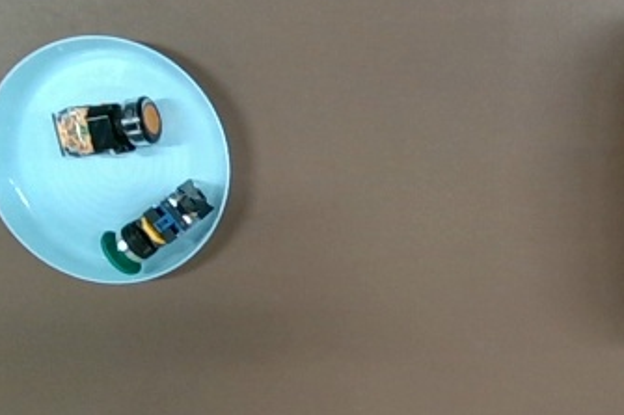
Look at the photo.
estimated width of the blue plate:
189 millimeters
